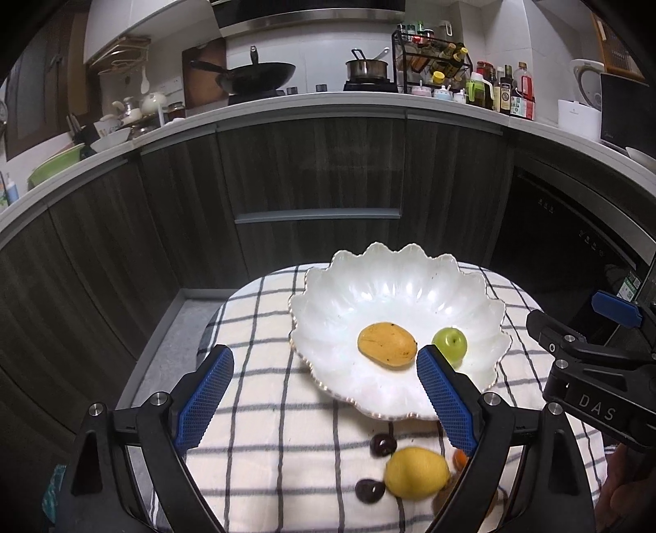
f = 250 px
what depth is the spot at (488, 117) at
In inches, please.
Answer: About 21.5 in.
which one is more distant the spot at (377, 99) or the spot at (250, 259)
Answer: The spot at (250, 259).
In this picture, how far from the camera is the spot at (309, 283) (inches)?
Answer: About 13.9 in.
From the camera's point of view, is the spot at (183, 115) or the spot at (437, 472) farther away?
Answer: The spot at (183, 115).
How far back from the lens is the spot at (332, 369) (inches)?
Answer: About 11.4 in.
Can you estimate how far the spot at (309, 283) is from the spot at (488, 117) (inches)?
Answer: About 30.3 in.
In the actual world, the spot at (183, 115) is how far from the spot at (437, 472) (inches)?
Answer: About 62.3 in.
